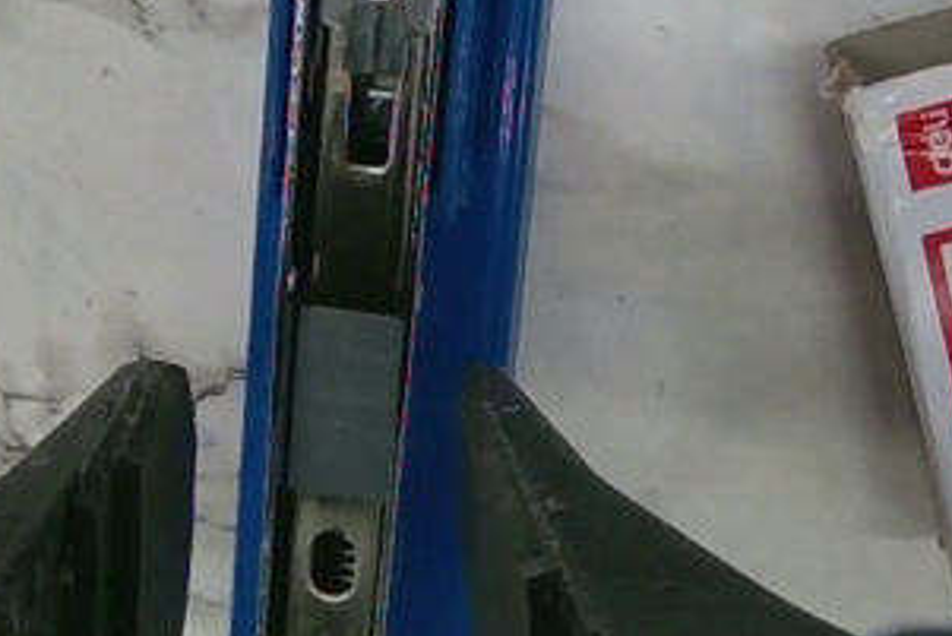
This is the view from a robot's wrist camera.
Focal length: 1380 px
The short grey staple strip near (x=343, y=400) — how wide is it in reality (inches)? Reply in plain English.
Something like 0.5 inches.
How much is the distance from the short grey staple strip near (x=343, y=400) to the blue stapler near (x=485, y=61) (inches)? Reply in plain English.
1.6 inches
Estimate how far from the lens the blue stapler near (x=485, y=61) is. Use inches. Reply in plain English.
Close to 6.1 inches.
